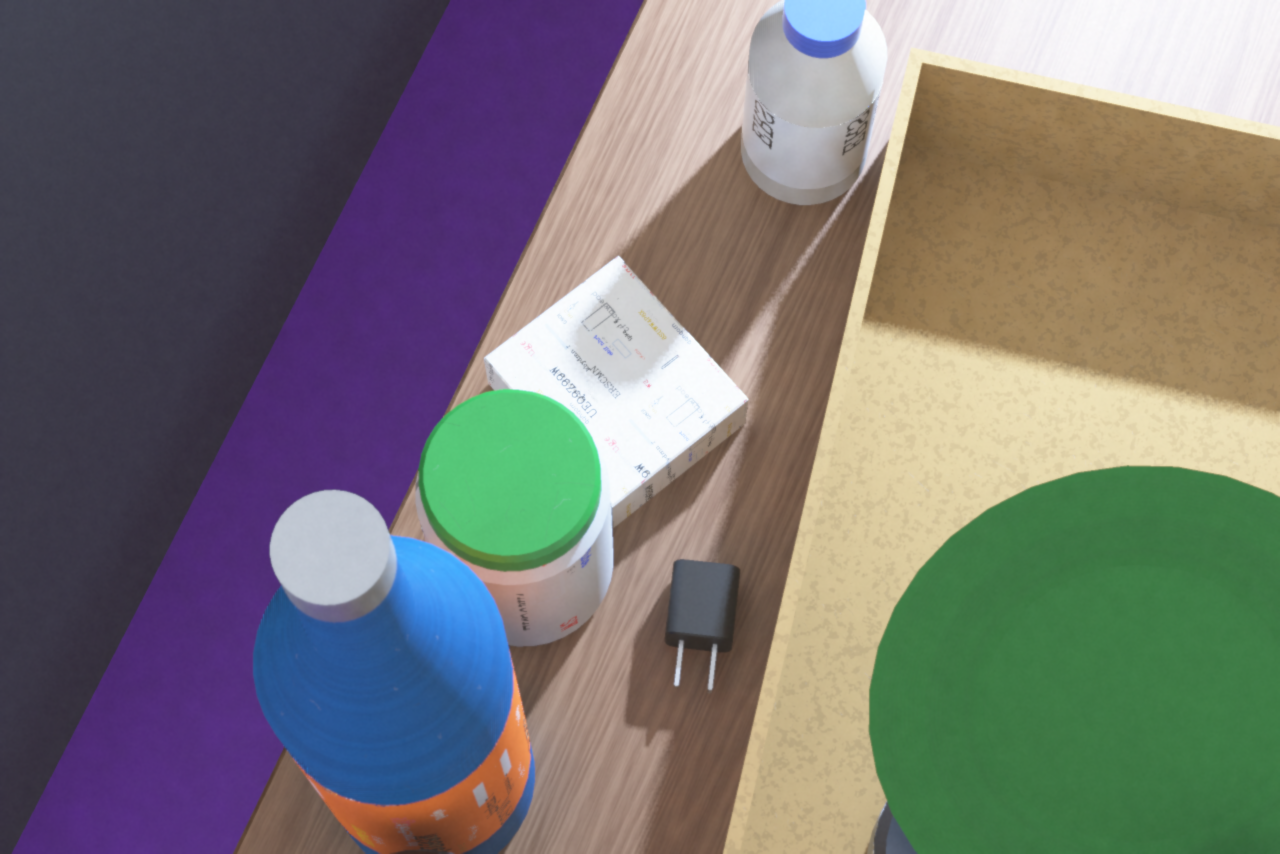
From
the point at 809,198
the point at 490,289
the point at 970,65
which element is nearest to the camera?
the point at 970,65

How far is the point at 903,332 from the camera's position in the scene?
2.978 ft

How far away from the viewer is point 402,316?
1.737 meters

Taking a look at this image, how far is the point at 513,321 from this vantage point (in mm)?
913

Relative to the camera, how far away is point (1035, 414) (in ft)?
2.939

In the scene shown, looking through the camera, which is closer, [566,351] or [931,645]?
[931,645]

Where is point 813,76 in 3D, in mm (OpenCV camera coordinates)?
(65, -131, 844)

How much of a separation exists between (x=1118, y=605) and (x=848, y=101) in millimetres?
220

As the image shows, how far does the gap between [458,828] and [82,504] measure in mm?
779

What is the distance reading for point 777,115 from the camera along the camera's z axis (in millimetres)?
866

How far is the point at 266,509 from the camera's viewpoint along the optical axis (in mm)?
1685

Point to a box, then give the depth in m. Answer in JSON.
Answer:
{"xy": [625, 382], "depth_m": 0.873}

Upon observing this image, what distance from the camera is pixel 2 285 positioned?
1230mm

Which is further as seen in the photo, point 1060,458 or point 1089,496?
point 1060,458

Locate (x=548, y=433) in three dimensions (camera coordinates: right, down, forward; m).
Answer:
(-0.031, 0.002, 0.777)

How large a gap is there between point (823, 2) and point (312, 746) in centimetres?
34.4

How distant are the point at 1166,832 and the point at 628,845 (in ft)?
0.643

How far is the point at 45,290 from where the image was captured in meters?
1.287
